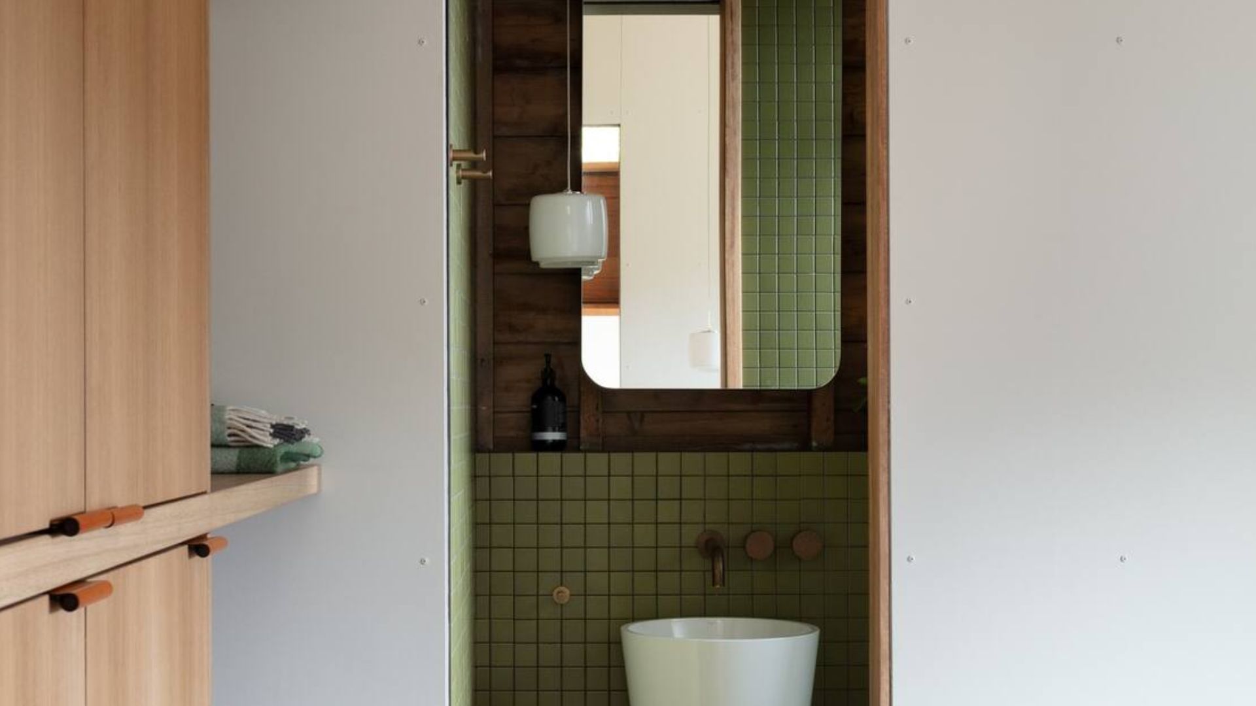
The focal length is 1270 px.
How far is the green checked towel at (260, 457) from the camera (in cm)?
186.2
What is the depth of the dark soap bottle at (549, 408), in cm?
275.4
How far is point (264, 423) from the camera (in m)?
1.863
